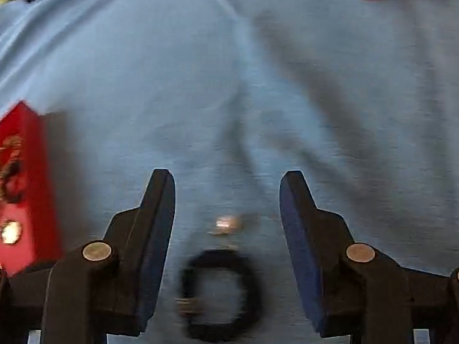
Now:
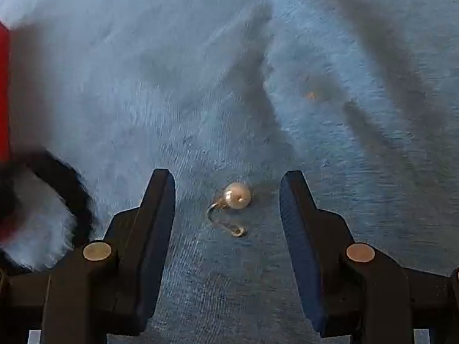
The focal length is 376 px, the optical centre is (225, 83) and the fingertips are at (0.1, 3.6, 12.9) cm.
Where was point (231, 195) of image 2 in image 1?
[226, 223]
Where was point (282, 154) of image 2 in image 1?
[261, 192]
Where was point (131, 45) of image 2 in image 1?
[144, 124]
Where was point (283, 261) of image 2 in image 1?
[277, 272]
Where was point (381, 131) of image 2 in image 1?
[329, 166]
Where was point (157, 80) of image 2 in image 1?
[167, 149]
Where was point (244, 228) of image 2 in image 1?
[237, 248]
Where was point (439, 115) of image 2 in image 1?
[372, 148]
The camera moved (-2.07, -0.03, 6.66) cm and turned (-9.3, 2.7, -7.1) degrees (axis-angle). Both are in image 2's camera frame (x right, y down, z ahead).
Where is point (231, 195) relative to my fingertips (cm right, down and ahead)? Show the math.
In image 1: (226, 223)
Lens distortion: too large to triangulate
Depth ≈ 15.5 cm
Right of the camera ≈ 0.3 cm
Down from the camera ≈ 4.8 cm
From the fingertips = (right, down, depth) − fingertips = (0.3, 4.8, 15.5) − (0.1, 3.6, 12.9) = (0.2, 1.2, 2.6) cm
Would closing now pinch that exact spot? no
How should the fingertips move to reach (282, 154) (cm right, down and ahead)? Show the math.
In image 1: (261, 192)
Lens distortion: small
With the camera's turn undone = (261, 192) rotated by (9.3, -2.7, 7.1) degrees = (233, 131)
Disparity in x = 233 − 282 = -49 px
Pixels from centre = 233 − 225 = 8 px
Depth = (focal length × move right − pixels from centre × move ahead) ÷ disparity = (376 × (-2.07) − 8 × 6.66) ÷ (-49) = (-778.32 − 53.28) ÷ (-49) = -831.6 ÷ (-49) = 17.0 cm
Right of the camera ≈ 2.7 cm
Down from the camera ≈ 3.3 cm
From the fingertips = (right, down, depth) − fingertips = (2.7, 3.3, 17.0) − (0.1, 3.6, 12.9) = (2.6, -0.3, 4.1) cm
Would closing now pinch that exact spot? no
